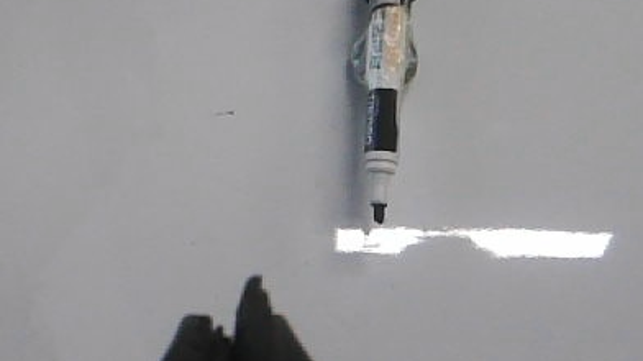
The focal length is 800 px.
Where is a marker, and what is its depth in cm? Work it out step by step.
Location: (386, 77)
Edge pixels: (356, 72), (413, 73)
Size in the image = sqrt((413 - 356)^2 + (73 - 72)^2) = 57 px
Real size: about 2.6 cm
Depth = focal length * real size / size in the image = 800 * 2.6 / 57 = 36.5 cm
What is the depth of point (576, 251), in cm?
36.2
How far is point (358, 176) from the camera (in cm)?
37.5
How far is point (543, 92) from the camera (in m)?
0.38
